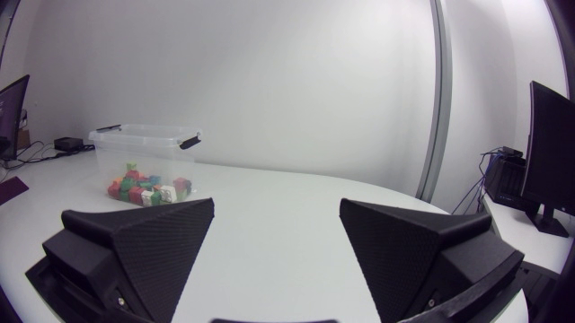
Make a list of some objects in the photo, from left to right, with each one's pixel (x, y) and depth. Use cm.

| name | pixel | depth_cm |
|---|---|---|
| colorful toy block | [114, 190] | 39.4 |
| colorful toy block | [127, 183] | 38.9 |
| colorful toy block | [134, 193] | 39.8 |
| clear plastic storage box | [145, 165] | 37.2 |
| colorful toy block | [145, 196] | 39.9 |
| colorful toy block | [155, 198] | 39.9 |
| colorful toy block | [168, 193] | 39.7 |
| colorful toy block | [180, 184] | 44.0 |

